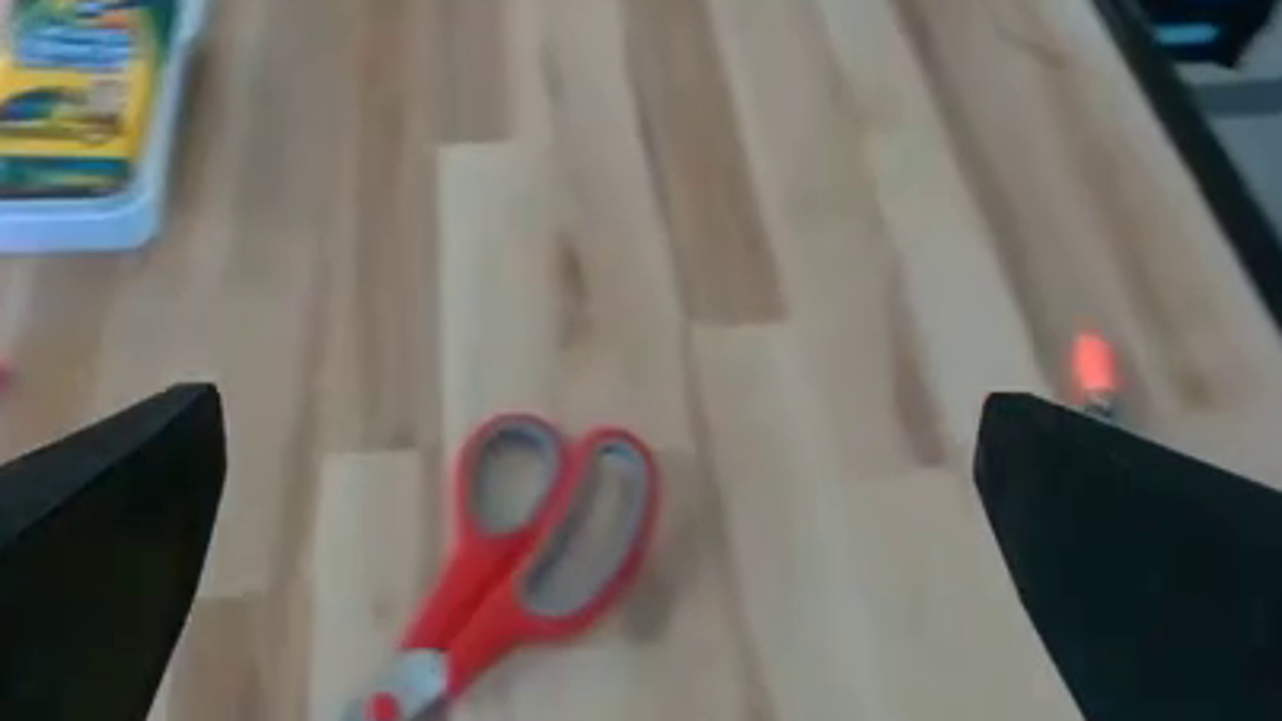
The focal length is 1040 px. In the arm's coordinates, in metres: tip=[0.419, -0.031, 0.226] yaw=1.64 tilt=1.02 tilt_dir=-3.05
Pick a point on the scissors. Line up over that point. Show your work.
Scissors: at (556, 492)
Spot straight below the gripper: below the picture
Gap right in the picture ≈ -0.012 m
Gap up in the picture ≈ 0.102 m
Picture right, in the arm's axes = (cos(yaw), sin(yaw)) = (cos(1.64), sin(1.64)) = (-0.069, 0.998)
Picture up, in the arm's axes = (-sin(yaw), cos(yaw)) = (-0.998, -0.069)
Move = gap right × picture right + gap up × picture up = -0.012 × (-0.069, 0.998) + 0.102 × (-0.998, -0.069) = (-0.101, -0.019) m
Target = tip + move = (0.419, -0.031) + (-0.101, -0.019) = (0.318, -0.050) m
Distance to move = √((-0.101)² + (-0.019)²) = 0.103 m
Already lined up (within 0.02 m)? 0.103 ≥ 0.02, so no
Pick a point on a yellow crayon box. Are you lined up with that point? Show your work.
Yellow crayon box: at (52, 129)
Spot straight below the gripper: below the picture
Gap right in the picture ≈ -0.218 m
Gap up in the picture ≈ 0.254 m
Picture right, in the arm's axes = (cos(yaw), sin(yaw)) = (cos(1.64), sin(1.64)) = (-0.069, 0.998)
Picture up, in the arm's axes = (-sin(yaw), cos(yaw)) = (-0.998, -0.069)
Move = gap right × picture right + gap up × picture up = -0.218 × (-0.069, 0.998) + 0.254 × (-0.998, -0.069) = (-0.238, -0.235) m
Target = tip + move = (0.419, -0.031) + (-0.238, -0.235) = (0.181, -0.266) m
Distance to move = √((-0.238)² + (-0.235)²) = 0.334 m
Lined up (within 0.02 m)? 0.334 ≥ 0.02, so no
